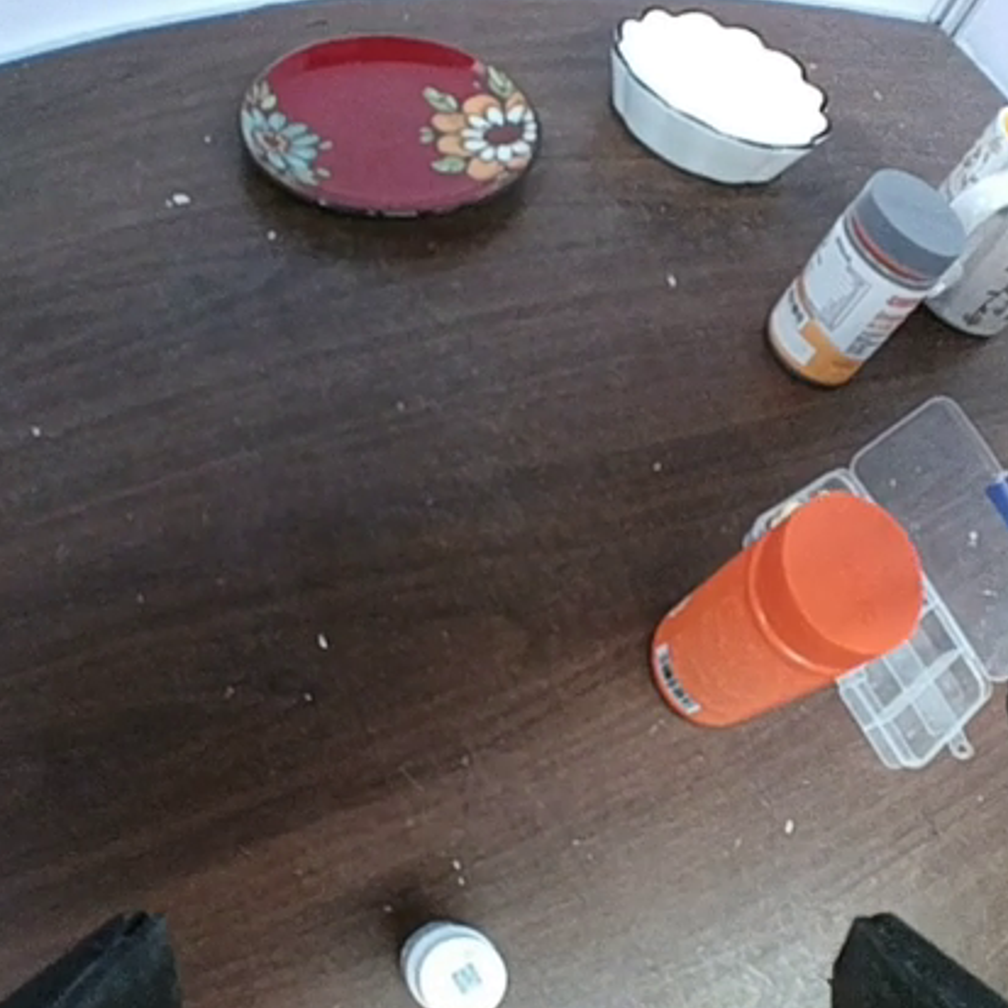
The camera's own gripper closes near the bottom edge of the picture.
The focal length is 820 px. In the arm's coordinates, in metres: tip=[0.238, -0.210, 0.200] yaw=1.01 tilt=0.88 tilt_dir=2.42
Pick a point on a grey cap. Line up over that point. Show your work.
Grey cap: at (904, 216)
Spot straight below the gripper: (399, 931)
Offset right in the picture ≈ 0.183 m
Offset up in the picture ≈ 0.265 m
Picture right, in the arm's axes = (cos(yaw), sin(yaw)) = (cos(1.01), sin(1.01)) = (0.532, 0.847)
Picture up, in the arm's axes = (-sin(yaw), cos(yaw)) = (-0.847, 0.532)
Move = offset right × picture right + offset up × picture up = 0.183 × (0.532, 0.847) + 0.265 × (-0.847, 0.532) = (-0.127, 0.296) m
Target = tip + move = (0.238, -0.210) + (-0.127, 0.296) = (0.111, 0.086) m
Length of the move = √((-0.127)² + 0.296²) = 0.322 m
Lined up already (within 0.02 m)? 0.322 ≥ 0.02, so no
